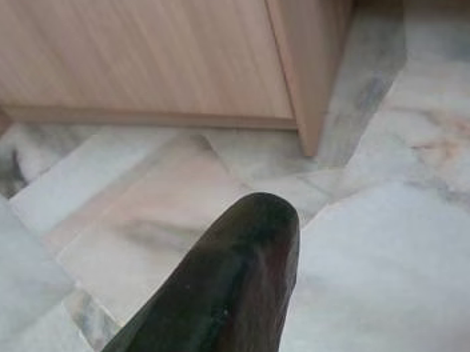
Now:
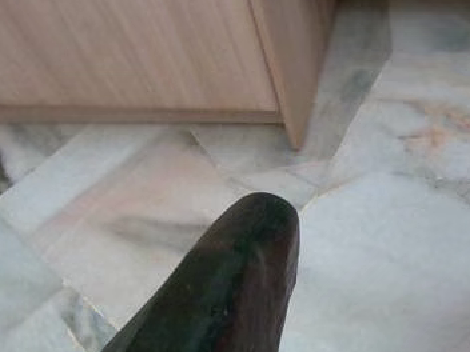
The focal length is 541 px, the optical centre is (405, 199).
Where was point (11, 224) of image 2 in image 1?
[25, 224]
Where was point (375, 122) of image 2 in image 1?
[389, 131]
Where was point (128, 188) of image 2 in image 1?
[142, 191]
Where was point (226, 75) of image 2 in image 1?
[242, 82]
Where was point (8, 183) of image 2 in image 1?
[23, 182]
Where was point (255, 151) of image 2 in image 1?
[268, 157]
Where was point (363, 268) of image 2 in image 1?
[374, 279]
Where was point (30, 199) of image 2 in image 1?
[44, 199]
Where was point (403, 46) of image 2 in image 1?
[419, 55]
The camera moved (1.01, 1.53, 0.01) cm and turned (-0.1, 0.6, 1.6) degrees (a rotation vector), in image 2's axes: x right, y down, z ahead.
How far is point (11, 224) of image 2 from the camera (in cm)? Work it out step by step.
Match in image 1: (25, 224)
Lens distortion: small
Corrected for the turn = (25, 224) rotated by (0.1, -0.6, -1.6) degrees = (17, 234)
Parallax in y = 234 − 224 = 10 px
Pixels from centre = 234 − 199 = 35 px
Depth = (focal length × move down − pixels from centre × move ahead) ÷ parallax = (541 × 1.53 − 35 × 0.01) ÷ 10 = (827.73 − 0.35) ÷ 10 = 827.38 ÷ 10 = 82.7 cm
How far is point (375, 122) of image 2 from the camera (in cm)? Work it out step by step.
Match in image 1: (389, 131)
Lens distortion: small
Corrected for the turn = (389, 131) rotated by (0.1, -0.6, -1.6) degrees = (381, 131)
Parallax in y = 131 − 122 = 9 px, too small to triangulate
Depth by eye ≈ 94.3 cm
